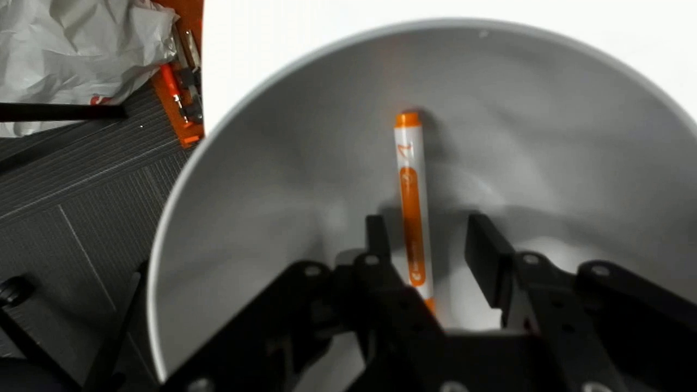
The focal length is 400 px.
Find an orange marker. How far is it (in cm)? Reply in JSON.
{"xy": [414, 207], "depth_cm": 16.1}
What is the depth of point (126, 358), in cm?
100.8
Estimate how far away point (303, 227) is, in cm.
16.5
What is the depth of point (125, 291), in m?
0.992
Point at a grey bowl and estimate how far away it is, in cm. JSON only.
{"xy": [261, 191], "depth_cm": 13.4}
